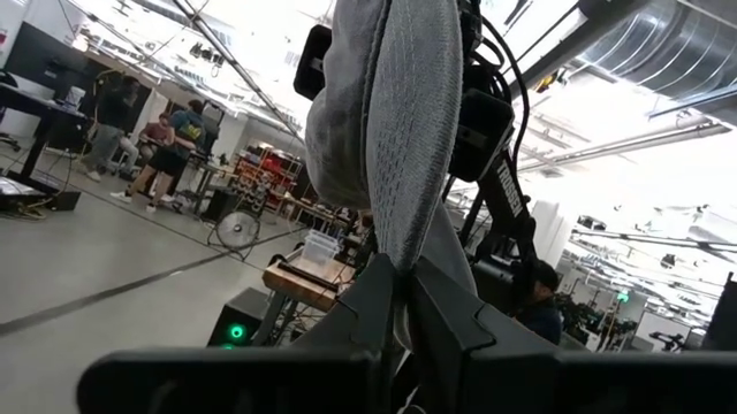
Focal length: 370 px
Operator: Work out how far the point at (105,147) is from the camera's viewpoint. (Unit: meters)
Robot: 4.61 metres
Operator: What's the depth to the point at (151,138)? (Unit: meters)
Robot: 4.84 metres
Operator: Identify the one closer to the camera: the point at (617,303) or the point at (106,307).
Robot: the point at (106,307)
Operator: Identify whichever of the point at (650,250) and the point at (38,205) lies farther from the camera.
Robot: the point at (650,250)
